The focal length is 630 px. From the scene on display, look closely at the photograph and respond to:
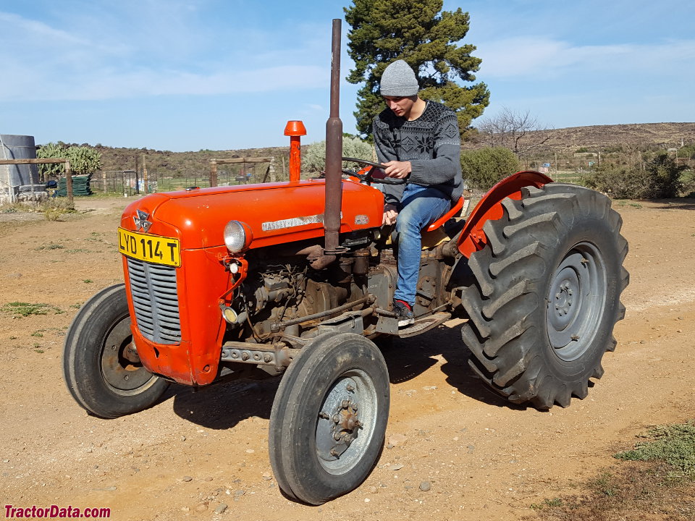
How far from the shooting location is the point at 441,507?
331cm

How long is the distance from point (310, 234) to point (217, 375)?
1.05 m

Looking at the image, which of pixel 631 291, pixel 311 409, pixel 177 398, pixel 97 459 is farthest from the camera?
pixel 631 291

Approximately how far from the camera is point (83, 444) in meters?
4.19

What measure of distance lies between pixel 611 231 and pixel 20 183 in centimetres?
2819

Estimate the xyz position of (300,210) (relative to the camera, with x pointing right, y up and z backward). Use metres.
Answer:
(-0.29, 0.31, -3.99)

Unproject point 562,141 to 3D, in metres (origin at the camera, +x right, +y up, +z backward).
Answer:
(25.01, 13.83, -73.38)

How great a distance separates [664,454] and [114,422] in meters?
3.58

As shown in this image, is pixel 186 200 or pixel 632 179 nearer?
pixel 186 200

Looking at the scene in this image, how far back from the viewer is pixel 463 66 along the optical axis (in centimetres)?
3152

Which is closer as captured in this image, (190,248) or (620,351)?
(190,248)

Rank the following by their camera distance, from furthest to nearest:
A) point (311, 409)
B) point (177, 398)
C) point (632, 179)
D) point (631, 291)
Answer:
1. point (632, 179)
2. point (631, 291)
3. point (177, 398)
4. point (311, 409)

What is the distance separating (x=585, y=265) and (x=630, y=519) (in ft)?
7.65

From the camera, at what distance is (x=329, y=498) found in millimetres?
3389

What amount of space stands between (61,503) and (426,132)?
343cm

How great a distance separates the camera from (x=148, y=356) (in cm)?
388

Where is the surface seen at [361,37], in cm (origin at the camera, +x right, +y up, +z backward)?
(70, 1097, -3114)

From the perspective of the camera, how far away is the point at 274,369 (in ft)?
12.1

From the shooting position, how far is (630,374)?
5.12 meters

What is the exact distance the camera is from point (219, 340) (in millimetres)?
3725

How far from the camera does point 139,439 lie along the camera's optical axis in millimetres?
4273

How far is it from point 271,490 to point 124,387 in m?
1.61

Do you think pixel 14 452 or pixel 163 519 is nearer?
pixel 163 519
